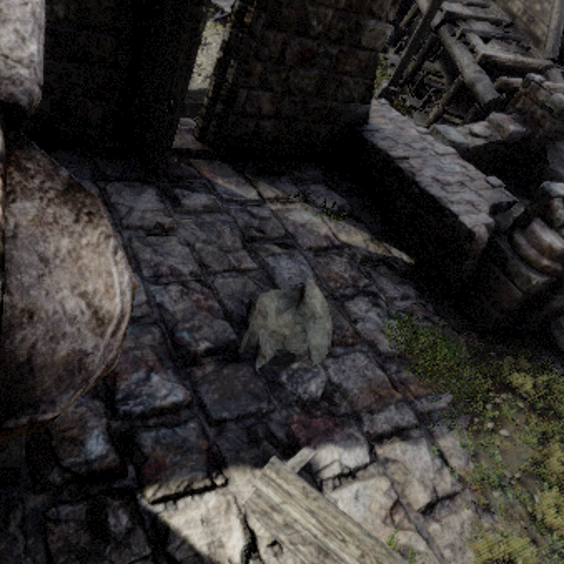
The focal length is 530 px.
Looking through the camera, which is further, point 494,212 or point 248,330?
point 494,212

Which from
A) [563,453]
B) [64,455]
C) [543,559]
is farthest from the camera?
[563,453]

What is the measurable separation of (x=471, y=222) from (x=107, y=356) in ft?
26.2

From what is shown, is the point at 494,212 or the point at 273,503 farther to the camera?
the point at 494,212

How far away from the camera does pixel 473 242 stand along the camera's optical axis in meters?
8.26

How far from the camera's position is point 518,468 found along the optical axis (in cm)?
666

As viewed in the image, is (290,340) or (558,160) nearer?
(290,340)

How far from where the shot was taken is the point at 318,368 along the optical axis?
268 inches

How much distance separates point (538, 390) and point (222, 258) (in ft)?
16.5

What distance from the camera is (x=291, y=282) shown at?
26.1ft

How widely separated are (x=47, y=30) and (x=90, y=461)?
569 centimetres

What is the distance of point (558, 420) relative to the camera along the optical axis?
792 cm

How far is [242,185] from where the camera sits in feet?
31.2

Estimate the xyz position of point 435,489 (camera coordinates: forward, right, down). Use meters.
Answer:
(6.13, 1.74, 2.43)

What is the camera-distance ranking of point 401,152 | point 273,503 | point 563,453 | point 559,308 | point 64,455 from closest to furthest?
point 64,455, point 273,503, point 563,453, point 559,308, point 401,152

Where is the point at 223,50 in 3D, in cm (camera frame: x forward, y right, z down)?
(891, -99, -364)

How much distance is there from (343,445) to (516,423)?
2703mm

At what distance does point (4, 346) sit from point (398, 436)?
615cm

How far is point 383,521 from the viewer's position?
5.52 m

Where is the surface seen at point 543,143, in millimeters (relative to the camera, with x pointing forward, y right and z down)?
(14110, 6240, -3242)

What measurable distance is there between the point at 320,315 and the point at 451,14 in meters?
19.2

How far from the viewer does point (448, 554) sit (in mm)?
5550

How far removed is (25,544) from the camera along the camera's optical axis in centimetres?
393
